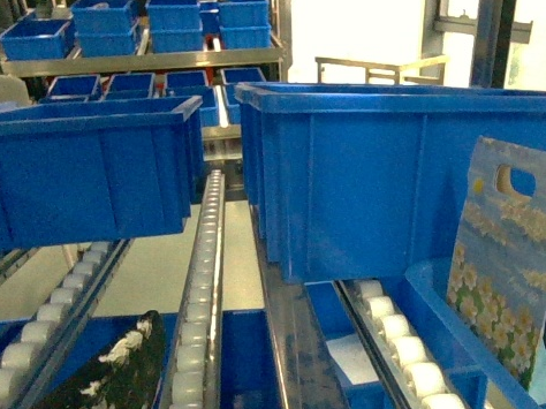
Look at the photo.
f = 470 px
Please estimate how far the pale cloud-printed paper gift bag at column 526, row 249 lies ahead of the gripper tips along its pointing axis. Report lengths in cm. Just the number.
16

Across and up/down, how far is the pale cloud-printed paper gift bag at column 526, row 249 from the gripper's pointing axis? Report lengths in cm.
right 12, then down 9

